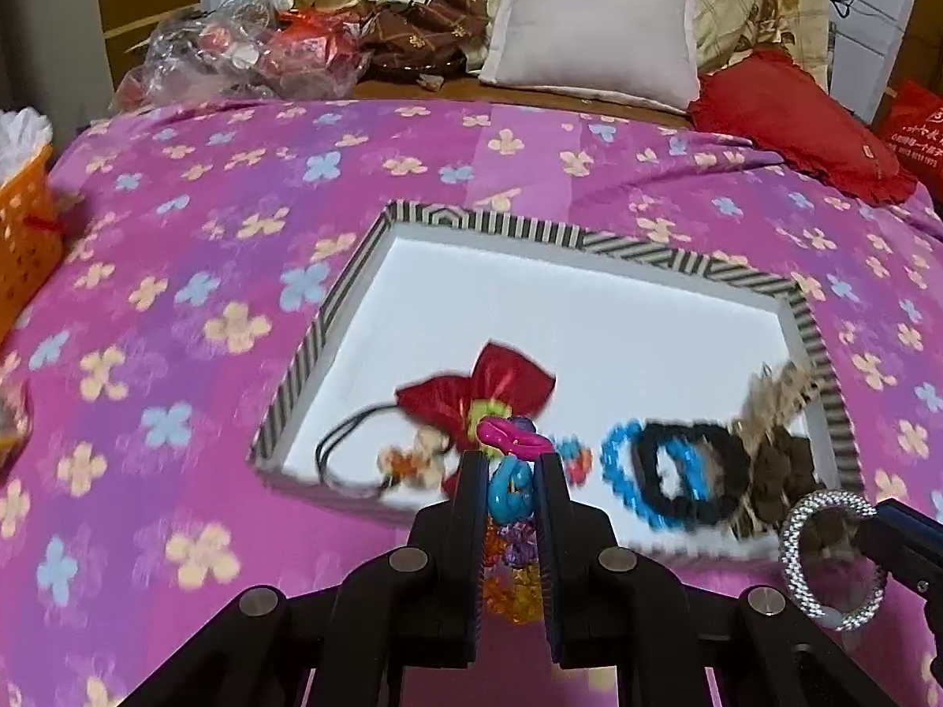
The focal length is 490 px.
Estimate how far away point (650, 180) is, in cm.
46.6
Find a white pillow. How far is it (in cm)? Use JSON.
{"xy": [585, 24], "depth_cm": 72.0}
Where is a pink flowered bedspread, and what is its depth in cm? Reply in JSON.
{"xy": [129, 522], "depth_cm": 20.0}
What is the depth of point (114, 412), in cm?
24.2
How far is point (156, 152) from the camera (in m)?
0.461
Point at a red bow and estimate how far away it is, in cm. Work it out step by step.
Position in the image: (506, 383)
Edges: (427, 423), (537, 367)
Size in pixels = √((537 - 427)² + (423 - 367)²) = 123 px
True size ≈ 6.8 cm
Depth = focal length × true size / size in pixels = 490 × 6.8 / 123 = 27.1 cm
